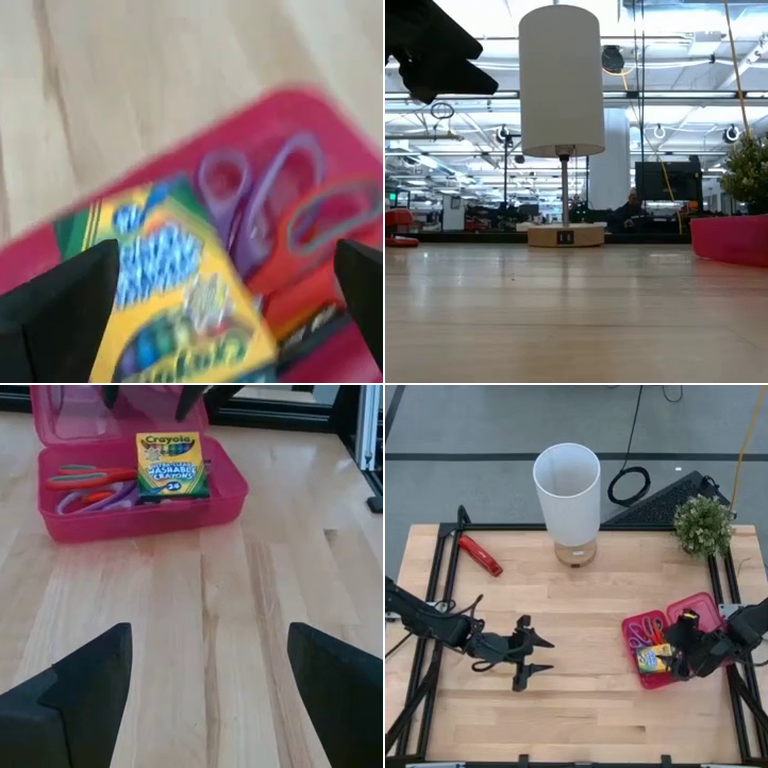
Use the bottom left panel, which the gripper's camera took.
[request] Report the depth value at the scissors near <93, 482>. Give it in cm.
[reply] Roughly 36.3 centimeters from the viewpoint.
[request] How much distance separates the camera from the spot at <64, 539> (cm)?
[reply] I'd say 33.7 centimeters.
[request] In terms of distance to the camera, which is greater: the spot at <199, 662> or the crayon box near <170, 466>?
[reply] The crayon box near <170, 466> sits farther back.
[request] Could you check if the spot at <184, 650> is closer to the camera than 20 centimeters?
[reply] no
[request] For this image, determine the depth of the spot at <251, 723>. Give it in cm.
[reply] Close to 23.7 centimeters.
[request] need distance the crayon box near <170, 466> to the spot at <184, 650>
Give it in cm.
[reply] Just about 19.9 centimeters.
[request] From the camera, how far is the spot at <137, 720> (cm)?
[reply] Roughly 23.2 centimeters from the viewpoint.
